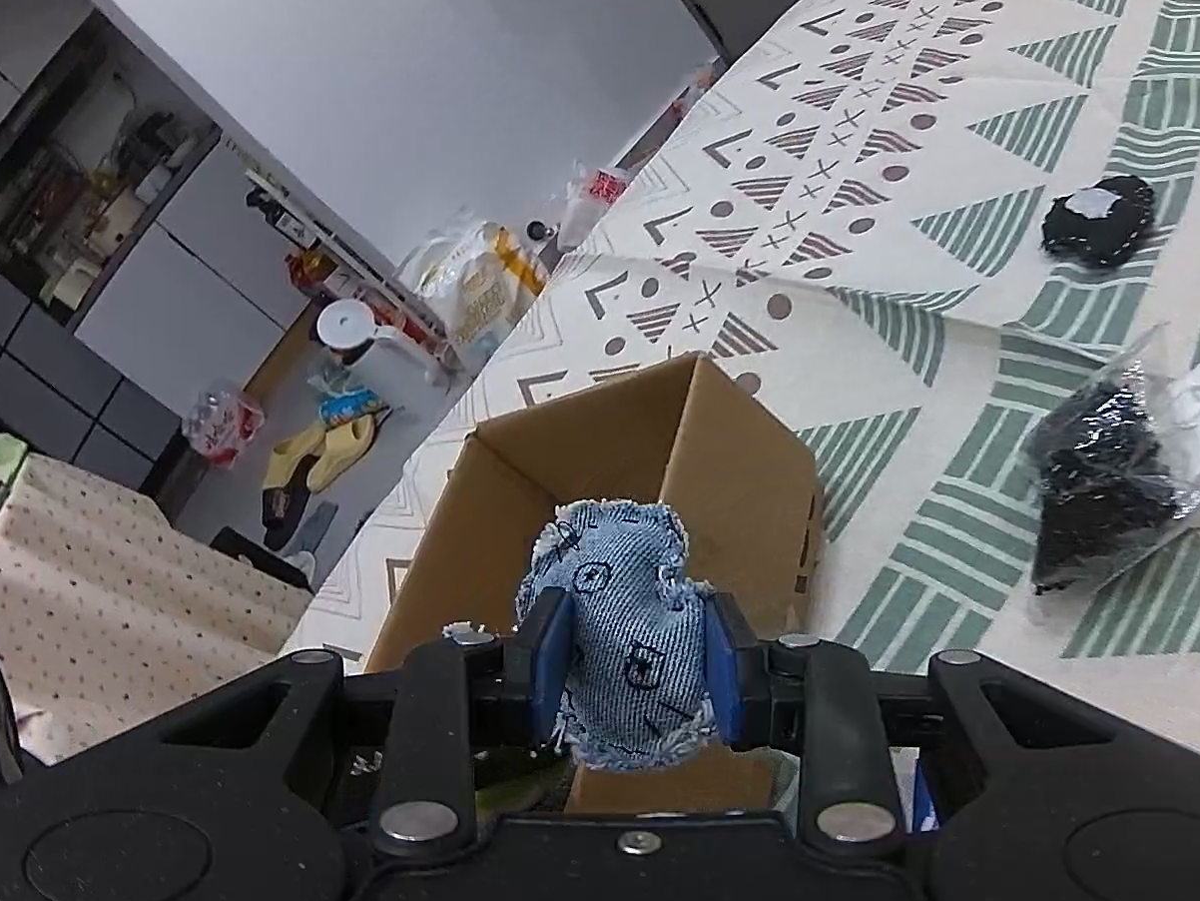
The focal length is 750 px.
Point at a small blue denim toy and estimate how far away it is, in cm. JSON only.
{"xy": [623, 617], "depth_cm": 13.3}
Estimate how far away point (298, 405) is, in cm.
210.0
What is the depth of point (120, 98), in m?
2.085
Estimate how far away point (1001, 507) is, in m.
0.254
